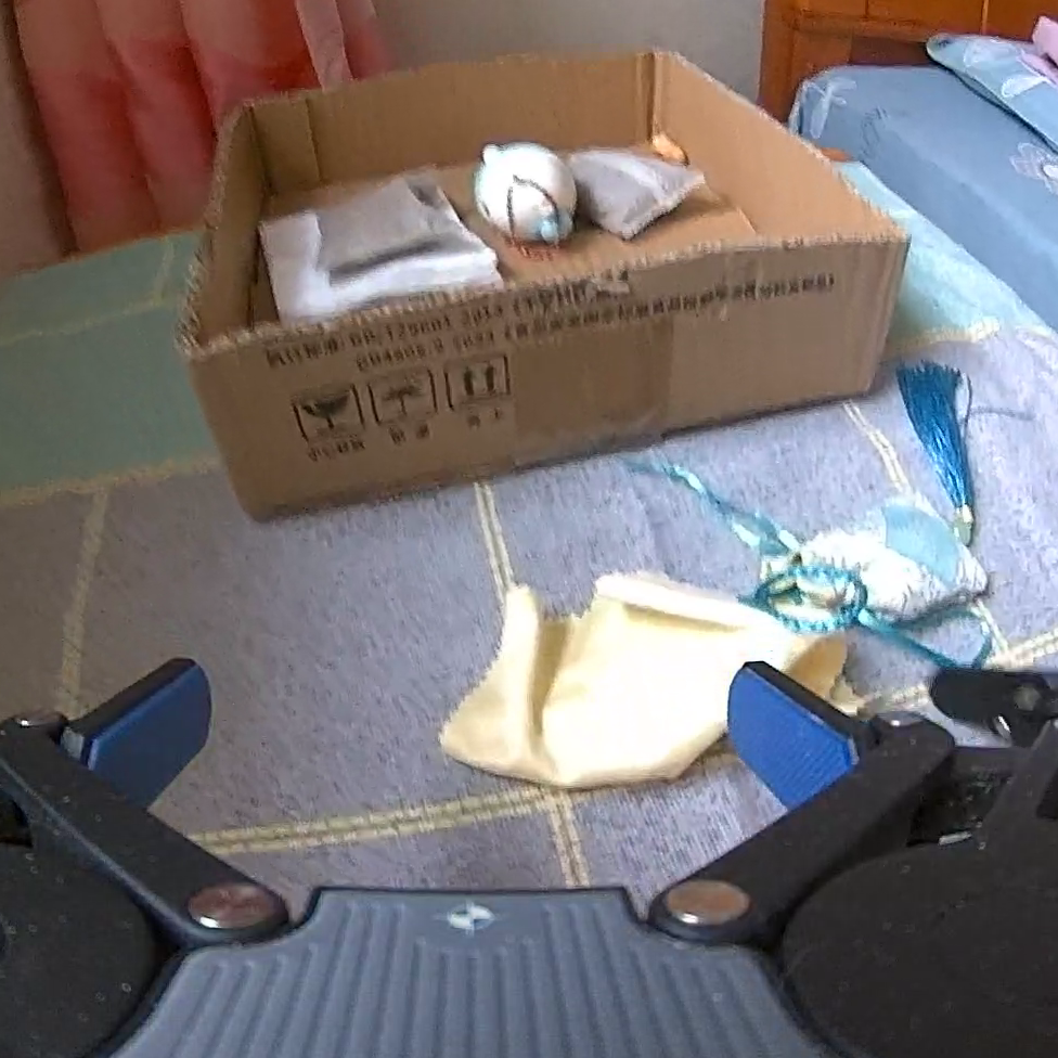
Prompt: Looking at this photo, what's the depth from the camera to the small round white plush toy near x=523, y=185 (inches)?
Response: 13.3 inches

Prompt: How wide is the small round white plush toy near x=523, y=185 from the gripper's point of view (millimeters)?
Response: 46 millimeters

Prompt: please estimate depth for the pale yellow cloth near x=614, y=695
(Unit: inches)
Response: 8.1 inches

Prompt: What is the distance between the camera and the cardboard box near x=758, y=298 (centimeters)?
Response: 25.5 centimeters

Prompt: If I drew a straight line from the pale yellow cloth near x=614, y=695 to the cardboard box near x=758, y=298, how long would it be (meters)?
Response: 0.140 meters

